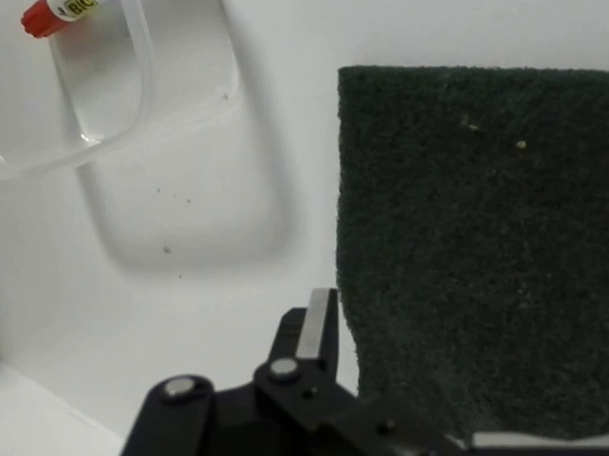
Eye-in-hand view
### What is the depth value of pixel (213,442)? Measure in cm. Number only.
10.9

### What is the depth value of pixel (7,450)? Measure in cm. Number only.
47.0

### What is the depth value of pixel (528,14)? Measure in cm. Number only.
18.4

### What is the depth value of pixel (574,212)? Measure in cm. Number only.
17.5

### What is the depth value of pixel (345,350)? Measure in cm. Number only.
28.1

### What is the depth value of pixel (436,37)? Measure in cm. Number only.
20.7

